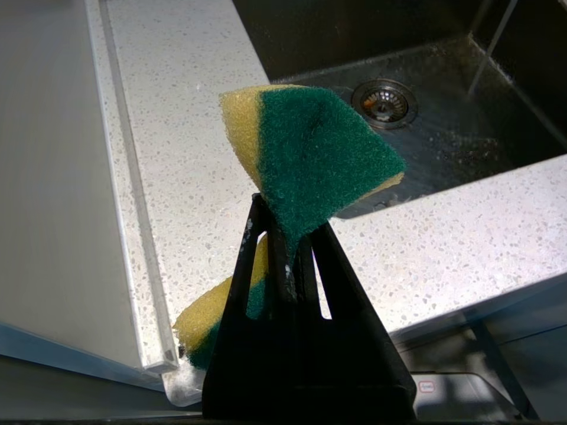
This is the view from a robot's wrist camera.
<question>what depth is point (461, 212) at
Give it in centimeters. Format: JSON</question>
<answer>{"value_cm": 34.3}</answer>
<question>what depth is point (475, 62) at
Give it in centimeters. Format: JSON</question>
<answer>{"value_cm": 69.9}</answer>
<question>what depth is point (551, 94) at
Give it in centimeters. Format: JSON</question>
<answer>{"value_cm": 61.0}</answer>
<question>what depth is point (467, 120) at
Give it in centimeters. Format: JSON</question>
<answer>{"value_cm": 64.3}</answer>
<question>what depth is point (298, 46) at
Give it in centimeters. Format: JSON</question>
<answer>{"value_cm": 62.7}</answer>
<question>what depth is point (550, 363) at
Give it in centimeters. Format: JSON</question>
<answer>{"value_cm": 77.7}</answer>
